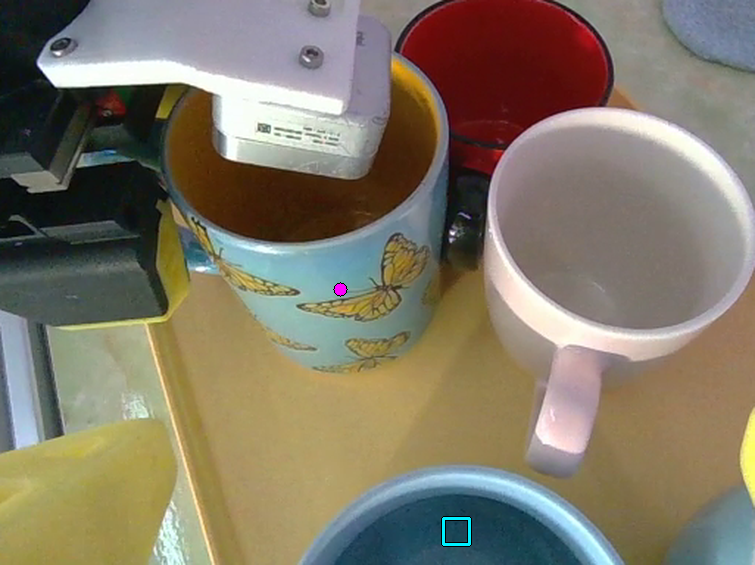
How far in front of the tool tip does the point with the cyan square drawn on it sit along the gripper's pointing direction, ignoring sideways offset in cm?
about 4.3 centimetres
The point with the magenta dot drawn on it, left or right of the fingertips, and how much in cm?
3.4 centimetres to the left
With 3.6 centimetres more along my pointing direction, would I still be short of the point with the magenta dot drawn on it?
yes
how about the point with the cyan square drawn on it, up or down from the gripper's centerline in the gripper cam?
down
